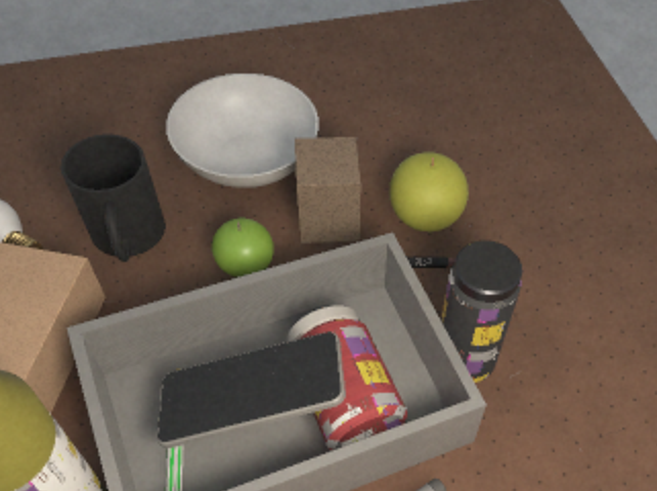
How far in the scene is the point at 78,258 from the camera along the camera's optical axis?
73.1cm

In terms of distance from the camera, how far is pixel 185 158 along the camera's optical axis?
83.0 centimetres

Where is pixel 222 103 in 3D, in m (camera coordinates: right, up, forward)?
(-0.119, 0.160, 0.921)

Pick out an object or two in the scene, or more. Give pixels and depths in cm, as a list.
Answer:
- mug [119, 203]: 75.5 cm
- jar [361, 379]: 62.8 cm

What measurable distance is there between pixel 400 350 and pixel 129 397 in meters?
0.253

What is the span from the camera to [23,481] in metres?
0.502

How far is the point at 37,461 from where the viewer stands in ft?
1.653

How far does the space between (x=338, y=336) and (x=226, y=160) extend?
1.042 feet

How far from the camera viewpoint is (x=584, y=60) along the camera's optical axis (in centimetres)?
101.3

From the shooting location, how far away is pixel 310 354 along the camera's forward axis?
637mm

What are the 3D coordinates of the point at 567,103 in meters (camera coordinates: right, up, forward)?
(0.304, 0.181, 0.960)

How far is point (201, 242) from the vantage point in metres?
0.825

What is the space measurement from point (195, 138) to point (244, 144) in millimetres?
54

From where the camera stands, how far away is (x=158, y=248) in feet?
2.691
